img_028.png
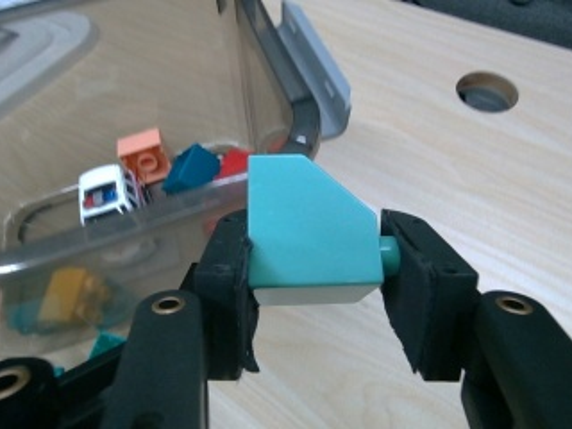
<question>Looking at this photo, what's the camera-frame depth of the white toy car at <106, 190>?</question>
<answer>The white toy car at <106, 190> has a depth from the camera of 9.8 inches.</answer>
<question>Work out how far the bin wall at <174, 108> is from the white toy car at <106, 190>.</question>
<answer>The 3D distance between the bin wall at <174, 108> and the white toy car at <106, 190> comes to 3.2 inches.</answer>
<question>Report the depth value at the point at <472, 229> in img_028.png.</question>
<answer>The depth at the point at <472, 229> in img_028.png is 10.4 inches.</answer>
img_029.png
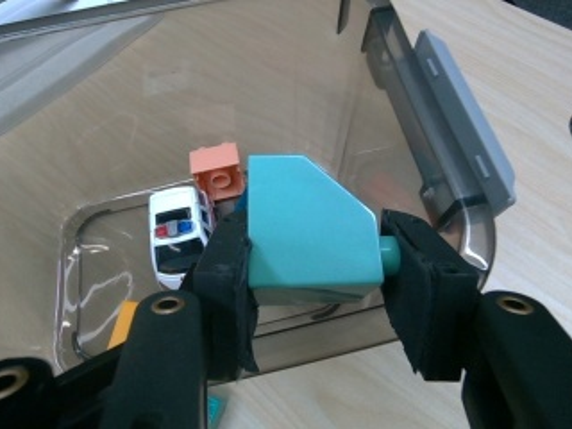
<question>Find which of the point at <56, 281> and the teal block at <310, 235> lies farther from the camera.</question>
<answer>When the point at <56, 281> and the teal block at <310, 235> are compared by camera distance, the farther is the point at <56, 281>.</answer>
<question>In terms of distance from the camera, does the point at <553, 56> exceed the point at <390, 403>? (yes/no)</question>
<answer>yes</answer>
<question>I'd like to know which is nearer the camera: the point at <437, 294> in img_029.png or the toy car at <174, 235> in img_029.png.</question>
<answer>In the comparison between the point at <437, 294> in img_029.png and the toy car at <174, 235> in img_029.png, the closer to the camera is the point at <437, 294> in img_029.png.</answer>
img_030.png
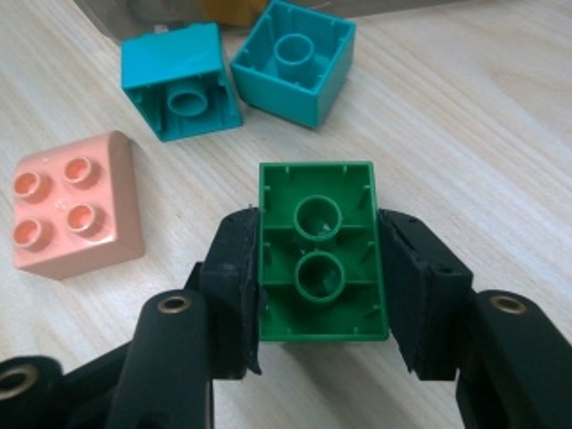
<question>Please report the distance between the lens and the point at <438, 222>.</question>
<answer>The camera sees the point at <438, 222> at a depth of 4.9 inches.</answer>
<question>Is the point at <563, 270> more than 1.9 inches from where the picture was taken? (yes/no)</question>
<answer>yes</answer>
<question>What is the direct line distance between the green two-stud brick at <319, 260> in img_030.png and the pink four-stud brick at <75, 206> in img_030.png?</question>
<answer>From the green two-stud brick at <319, 260> in img_030.png to the pink four-stud brick at <75, 206> in img_030.png it is 2.9 inches.</answer>
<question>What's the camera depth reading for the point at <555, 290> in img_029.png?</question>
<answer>In camera coordinates, the point at <555, 290> in img_029.png has a depth of 9.4 inches.</answer>
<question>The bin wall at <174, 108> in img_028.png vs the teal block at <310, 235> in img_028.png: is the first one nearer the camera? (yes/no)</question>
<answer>no</answer>
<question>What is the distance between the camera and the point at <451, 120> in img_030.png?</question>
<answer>By my estimate, the point at <451, 120> in img_030.png is 5.4 inches from the camera.</answer>
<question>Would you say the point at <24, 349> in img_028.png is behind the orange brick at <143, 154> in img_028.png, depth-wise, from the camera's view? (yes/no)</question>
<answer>no</answer>
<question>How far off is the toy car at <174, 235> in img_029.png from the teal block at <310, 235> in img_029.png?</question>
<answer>The direct distance between the teal block at <310, 235> in img_029.png and the toy car at <174, 235> in img_029.png works out to 5.8 inches.</answer>
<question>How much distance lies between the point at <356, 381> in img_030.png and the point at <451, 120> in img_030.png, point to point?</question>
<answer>Measured point to point, the point at <356, 381> in img_030.png and the point at <451, 120> in img_030.png are 3.7 inches apart.</answer>
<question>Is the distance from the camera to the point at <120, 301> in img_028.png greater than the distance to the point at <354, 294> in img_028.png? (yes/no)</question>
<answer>yes</answer>
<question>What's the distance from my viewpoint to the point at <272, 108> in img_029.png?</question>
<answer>The depth at the point at <272, 108> in img_029.png is 9.8 inches.</answer>
